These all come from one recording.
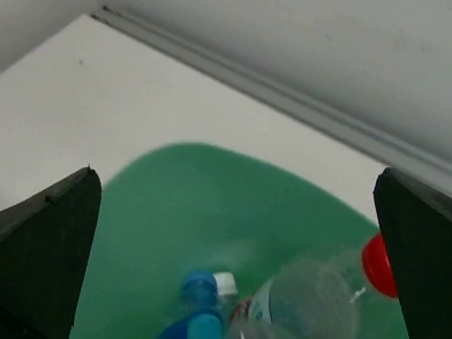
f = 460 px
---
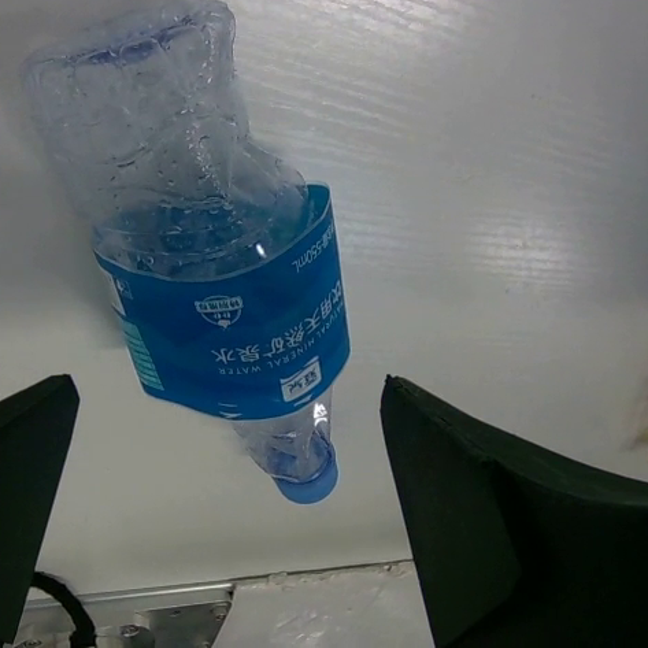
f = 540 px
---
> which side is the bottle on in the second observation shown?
left
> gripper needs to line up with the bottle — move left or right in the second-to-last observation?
right
